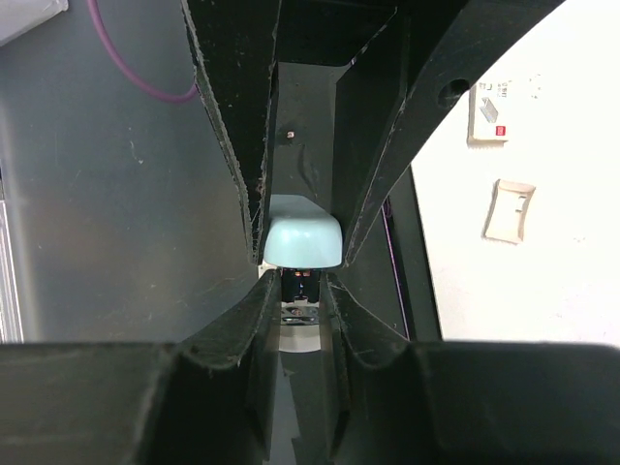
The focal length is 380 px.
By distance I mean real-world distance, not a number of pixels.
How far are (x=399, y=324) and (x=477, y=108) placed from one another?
20.8cm

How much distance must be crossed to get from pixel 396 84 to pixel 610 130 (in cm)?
31.5

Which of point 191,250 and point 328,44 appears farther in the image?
point 191,250

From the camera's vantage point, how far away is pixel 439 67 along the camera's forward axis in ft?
0.30

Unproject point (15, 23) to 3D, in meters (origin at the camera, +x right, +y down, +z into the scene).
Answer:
(-0.376, -0.267, 0.487)

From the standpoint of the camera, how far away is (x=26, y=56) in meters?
0.52

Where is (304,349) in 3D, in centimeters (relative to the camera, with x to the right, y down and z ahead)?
(-0.1, 4.5, 14.5)

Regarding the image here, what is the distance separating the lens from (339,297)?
0.11 meters

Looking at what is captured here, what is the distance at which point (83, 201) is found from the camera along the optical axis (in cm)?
48.3

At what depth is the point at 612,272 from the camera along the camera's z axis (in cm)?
31.3

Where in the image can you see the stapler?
(298, 312)

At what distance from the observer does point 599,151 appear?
0.32 m

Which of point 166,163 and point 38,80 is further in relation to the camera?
point 38,80

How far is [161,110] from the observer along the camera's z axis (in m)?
0.45

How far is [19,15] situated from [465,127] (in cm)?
55.2

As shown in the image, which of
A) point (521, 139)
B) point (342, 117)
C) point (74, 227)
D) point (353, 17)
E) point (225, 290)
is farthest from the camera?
point (74, 227)

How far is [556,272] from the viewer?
325 millimetres

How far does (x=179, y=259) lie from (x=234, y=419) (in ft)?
1.34
